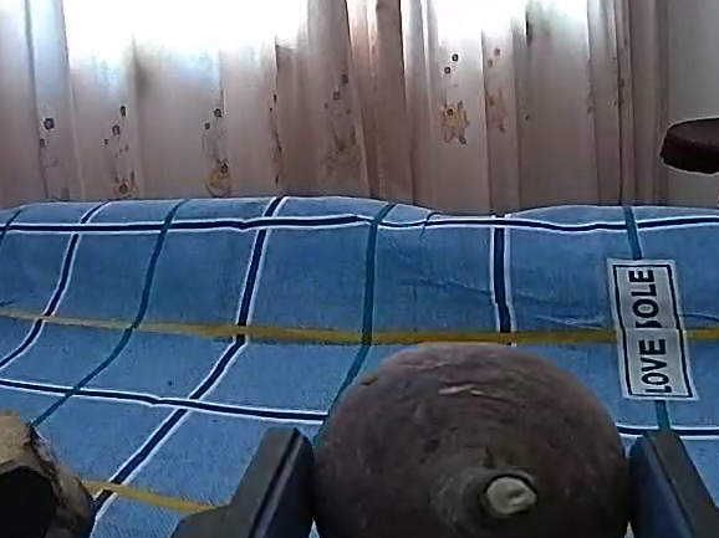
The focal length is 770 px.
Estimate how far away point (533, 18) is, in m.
2.072
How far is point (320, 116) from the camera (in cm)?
150.5
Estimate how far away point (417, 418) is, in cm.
10.5
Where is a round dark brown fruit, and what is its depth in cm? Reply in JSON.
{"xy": [474, 506], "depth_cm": 9.7}
